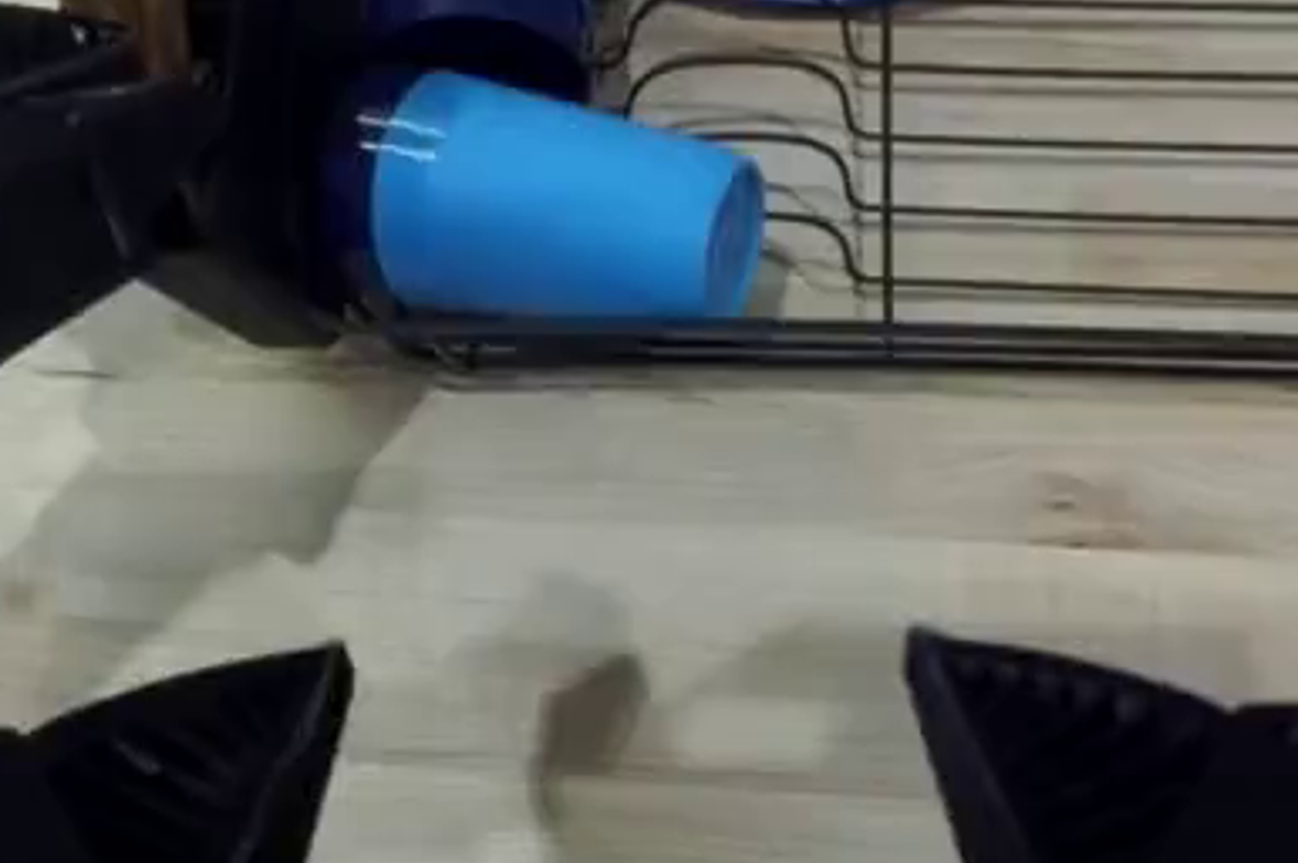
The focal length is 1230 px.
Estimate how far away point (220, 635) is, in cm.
44.4
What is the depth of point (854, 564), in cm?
43.7
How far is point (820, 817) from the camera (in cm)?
42.5
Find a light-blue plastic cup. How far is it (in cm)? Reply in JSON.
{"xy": [517, 207], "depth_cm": 35.7}
